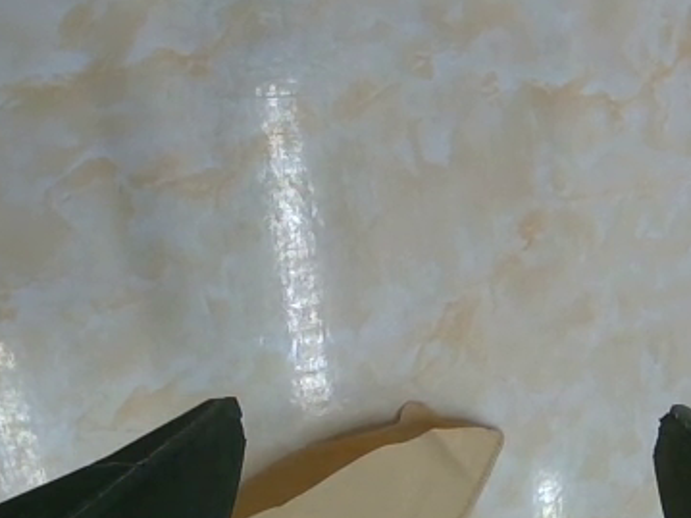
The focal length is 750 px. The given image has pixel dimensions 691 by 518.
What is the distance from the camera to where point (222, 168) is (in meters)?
0.234

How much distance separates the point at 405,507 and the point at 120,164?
0.156 m

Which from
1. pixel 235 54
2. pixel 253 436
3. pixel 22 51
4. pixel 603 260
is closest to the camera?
pixel 22 51

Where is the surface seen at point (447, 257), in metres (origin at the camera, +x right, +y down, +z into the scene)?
(0.038, -0.001, 0.276)

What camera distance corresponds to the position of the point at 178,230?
232 millimetres

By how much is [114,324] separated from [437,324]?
114 millimetres

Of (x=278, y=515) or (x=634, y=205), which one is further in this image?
(x=634, y=205)

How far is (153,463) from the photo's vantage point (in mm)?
111

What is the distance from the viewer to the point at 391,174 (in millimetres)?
260

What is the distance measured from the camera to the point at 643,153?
1.020 ft

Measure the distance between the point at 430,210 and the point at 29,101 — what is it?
0.129 meters

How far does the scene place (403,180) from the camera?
0.861 ft

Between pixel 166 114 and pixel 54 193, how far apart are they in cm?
3.7

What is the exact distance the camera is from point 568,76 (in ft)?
0.938

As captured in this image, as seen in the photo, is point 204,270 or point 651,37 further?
point 651,37

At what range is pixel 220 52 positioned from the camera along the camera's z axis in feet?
0.749

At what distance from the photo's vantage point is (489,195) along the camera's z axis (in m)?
0.280

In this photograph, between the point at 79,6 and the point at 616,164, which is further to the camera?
the point at 616,164

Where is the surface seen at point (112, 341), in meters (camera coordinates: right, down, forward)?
(-0.068, 0.025, 0.229)

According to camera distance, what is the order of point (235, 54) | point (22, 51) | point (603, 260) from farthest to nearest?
point (603, 260), point (235, 54), point (22, 51)

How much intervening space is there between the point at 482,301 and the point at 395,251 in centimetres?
4.5

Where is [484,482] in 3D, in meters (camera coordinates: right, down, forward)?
(0.057, 0.092, 0.301)

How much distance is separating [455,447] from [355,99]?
5.30 inches
